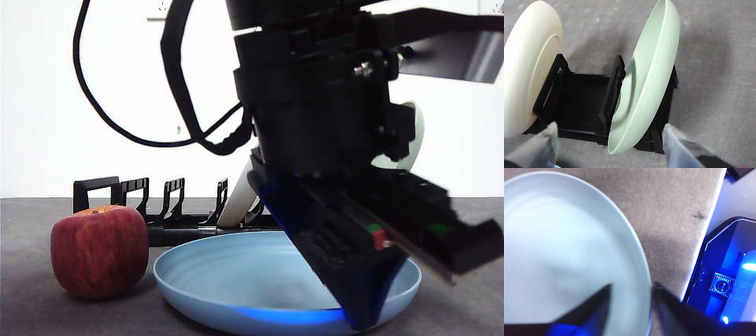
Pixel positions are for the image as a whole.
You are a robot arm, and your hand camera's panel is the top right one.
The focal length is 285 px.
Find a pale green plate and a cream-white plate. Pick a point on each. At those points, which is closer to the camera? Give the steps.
Pale green plate: at (647, 75), depth ≈ 25.4 cm
Cream-white plate: at (525, 75), depth ≈ 32.9 cm
Compare the depths: 25.4 < 32.9
Closer to the camera: pale green plate
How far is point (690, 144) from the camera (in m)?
0.11
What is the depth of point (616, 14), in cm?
57.6
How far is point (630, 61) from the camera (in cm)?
44.7
